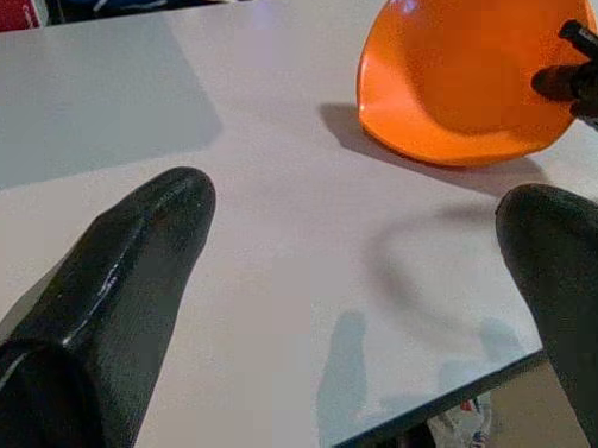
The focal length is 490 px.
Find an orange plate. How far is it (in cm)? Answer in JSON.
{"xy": [422, 98], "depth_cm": 44.9}
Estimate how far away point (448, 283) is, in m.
0.276
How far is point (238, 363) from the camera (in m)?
0.234
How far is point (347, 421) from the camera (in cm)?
21.1
